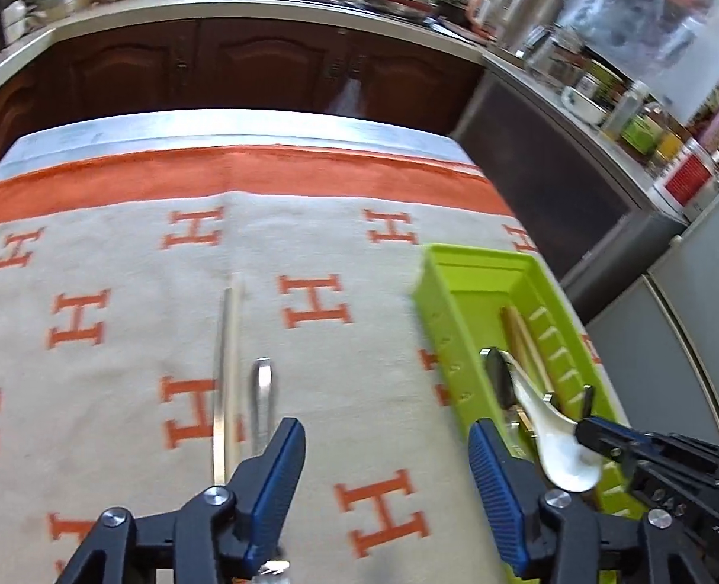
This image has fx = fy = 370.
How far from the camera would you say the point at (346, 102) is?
849 mm.
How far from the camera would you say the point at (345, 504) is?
175 mm.
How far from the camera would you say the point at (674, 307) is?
464 mm.
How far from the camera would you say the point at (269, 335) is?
231 mm.
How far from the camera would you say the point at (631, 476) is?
130 mm.
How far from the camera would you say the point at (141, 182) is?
288 mm.
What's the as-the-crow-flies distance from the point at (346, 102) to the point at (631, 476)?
942 mm.
